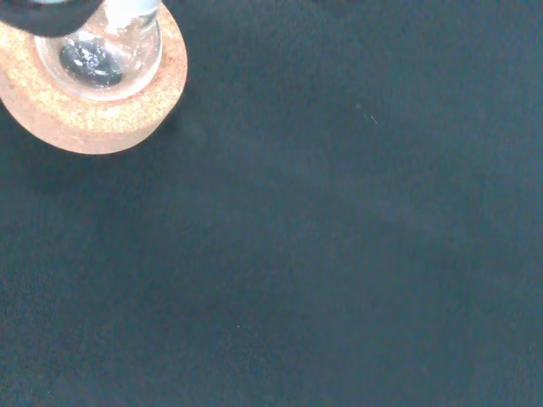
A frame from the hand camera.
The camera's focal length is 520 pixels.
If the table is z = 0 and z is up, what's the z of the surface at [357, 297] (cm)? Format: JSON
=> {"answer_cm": 0.0}
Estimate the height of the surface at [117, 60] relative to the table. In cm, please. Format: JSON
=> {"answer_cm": 3.9}
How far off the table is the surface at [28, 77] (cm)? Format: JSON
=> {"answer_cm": 3.1}
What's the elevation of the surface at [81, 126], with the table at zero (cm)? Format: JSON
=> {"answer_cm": 2.9}
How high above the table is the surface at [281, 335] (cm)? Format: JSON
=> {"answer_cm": 0.0}
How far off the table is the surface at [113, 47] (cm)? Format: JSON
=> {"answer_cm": 4.4}
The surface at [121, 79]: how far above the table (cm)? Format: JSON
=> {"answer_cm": 3.3}
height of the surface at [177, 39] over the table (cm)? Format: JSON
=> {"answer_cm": 3.0}
